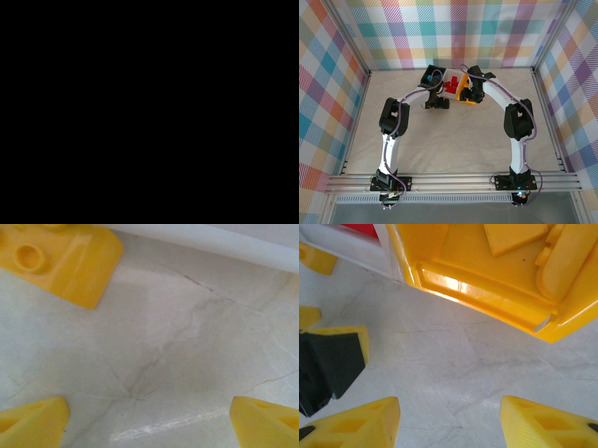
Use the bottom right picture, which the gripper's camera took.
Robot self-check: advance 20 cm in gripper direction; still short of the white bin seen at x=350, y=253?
no

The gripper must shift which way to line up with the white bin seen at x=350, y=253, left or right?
left

